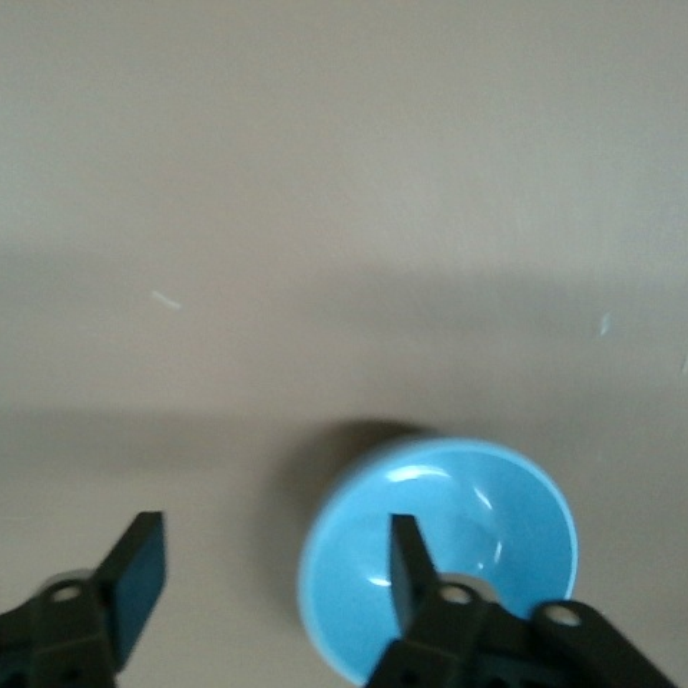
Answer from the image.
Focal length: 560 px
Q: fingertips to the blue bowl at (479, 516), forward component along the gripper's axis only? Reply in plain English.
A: Still 13.6 centimeters.
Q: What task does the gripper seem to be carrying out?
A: It seems to be positioning its jaws to grasp the rim of a round blue container.
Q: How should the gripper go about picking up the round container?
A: Place one jaw inside and one outside the rim, then close gently and lift it level.
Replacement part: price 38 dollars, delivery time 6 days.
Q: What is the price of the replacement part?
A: 38 dollars
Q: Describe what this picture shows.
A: A blurry close-up shows two black gripper jaws and a shiny, round blue container on a plain greyish surface.
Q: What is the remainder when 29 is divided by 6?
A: 5
